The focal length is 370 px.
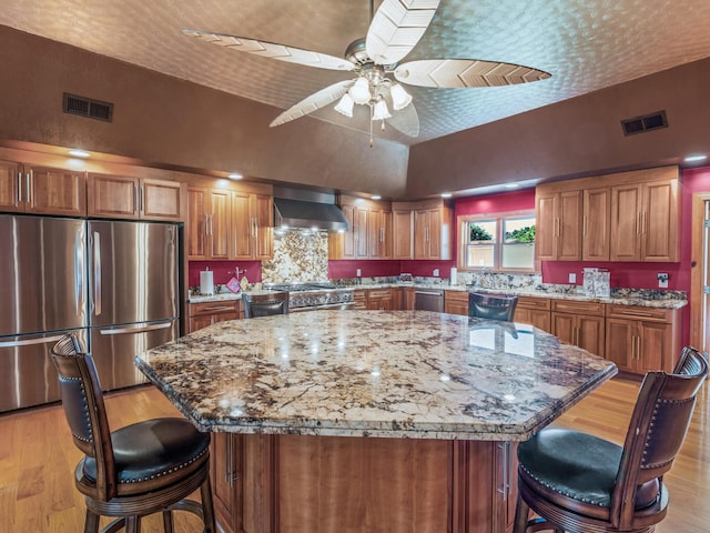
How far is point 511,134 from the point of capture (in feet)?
15.7

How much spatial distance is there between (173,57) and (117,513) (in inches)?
135

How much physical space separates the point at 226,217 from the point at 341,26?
291 cm

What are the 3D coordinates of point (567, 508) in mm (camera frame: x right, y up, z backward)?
(697, -792, -1230)

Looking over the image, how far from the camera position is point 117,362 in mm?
3854

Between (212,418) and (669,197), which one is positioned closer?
(212,418)

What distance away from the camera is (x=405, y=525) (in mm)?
1351

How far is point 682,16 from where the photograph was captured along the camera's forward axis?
2.64 m

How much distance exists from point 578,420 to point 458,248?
3855 mm

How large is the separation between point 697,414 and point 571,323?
5.11 ft

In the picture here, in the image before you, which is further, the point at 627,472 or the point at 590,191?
the point at 590,191

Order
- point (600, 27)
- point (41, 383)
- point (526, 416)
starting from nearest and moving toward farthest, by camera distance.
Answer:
point (526, 416), point (600, 27), point (41, 383)

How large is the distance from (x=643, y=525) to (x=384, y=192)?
556 centimetres

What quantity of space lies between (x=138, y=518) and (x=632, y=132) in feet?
16.7

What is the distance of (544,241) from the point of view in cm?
524

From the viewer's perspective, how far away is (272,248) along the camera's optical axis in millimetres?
5391

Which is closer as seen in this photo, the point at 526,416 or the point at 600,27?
the point at 526,416

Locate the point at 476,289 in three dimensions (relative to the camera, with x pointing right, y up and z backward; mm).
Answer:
(1916, -359, -5910)

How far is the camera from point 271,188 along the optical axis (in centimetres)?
538

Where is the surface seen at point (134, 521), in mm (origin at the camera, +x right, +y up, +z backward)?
(-818, -946, -1393)

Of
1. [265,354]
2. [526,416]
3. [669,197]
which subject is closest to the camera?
[526,416]

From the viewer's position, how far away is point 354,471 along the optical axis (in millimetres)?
1345

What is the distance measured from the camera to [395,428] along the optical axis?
3.52 feet
